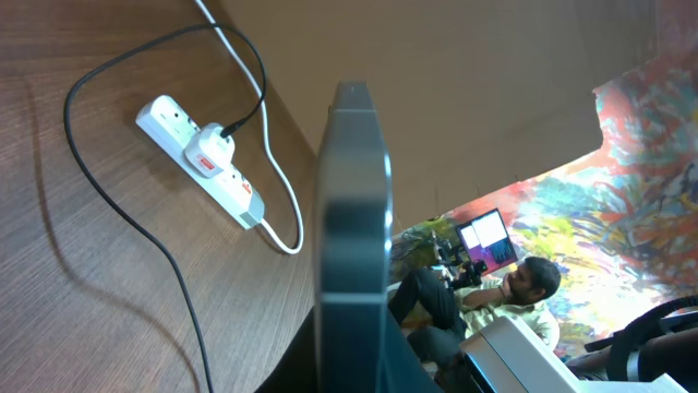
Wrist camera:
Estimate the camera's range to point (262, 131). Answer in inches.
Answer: Roughly 27.1 in from the viewpoint.
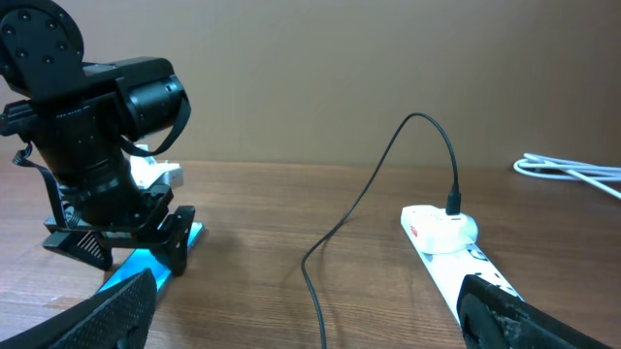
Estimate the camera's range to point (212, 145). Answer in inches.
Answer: Roughly 26.2 in from the viewpoint.
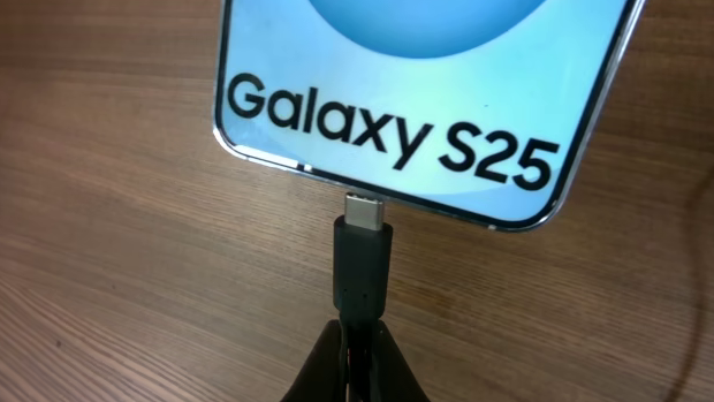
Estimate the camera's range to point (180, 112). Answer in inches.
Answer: Roughly 14.8 in from the viewpoint.
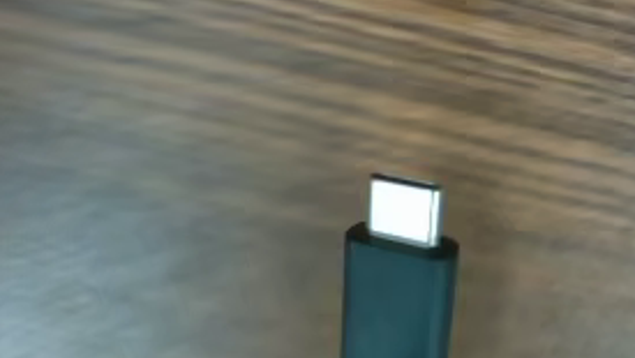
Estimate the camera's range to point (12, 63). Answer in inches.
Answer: Roughly 3.7 in from the viewpoint.
